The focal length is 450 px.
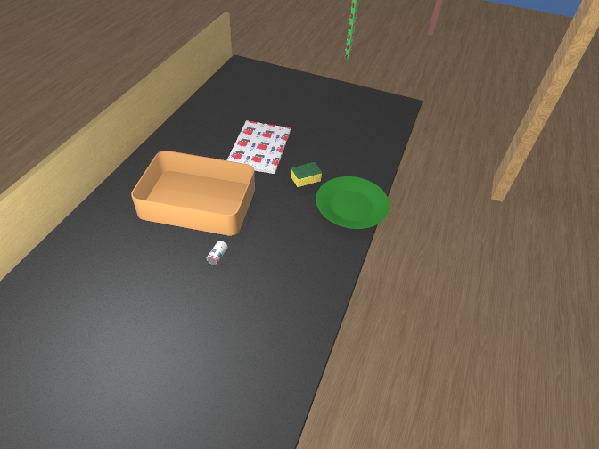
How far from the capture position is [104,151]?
1.419 metres

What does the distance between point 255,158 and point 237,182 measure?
0.406 ft

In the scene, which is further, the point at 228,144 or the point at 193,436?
the point at 228,144

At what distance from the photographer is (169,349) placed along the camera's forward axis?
106.0 cm

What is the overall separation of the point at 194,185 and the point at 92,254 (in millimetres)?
371

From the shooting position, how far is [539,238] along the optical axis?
2527mm

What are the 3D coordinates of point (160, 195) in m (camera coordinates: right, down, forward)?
(-0.435, -0.090, 1.395)

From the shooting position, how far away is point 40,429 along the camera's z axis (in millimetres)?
927

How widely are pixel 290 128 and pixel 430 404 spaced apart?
126.0 centimetres

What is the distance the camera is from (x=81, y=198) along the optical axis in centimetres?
138.3

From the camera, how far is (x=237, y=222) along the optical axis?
1.282 metres

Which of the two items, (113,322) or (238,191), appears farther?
(238,191)

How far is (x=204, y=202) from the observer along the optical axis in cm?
138.4

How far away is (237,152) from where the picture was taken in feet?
5.045

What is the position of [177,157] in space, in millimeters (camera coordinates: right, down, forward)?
(-387, -214, 1423)

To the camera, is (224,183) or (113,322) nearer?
(113,322)

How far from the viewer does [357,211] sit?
1.392 m

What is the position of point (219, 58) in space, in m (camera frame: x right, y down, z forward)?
(-0.346, -0.719, 1.940)

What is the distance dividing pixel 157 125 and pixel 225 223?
0.614m

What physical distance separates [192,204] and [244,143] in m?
0.326

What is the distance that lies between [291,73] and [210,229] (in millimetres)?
944

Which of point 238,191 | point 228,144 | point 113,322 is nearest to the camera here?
point 113,322

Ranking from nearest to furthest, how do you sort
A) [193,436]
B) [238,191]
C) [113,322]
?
[193,436], [113,322], [238,191]
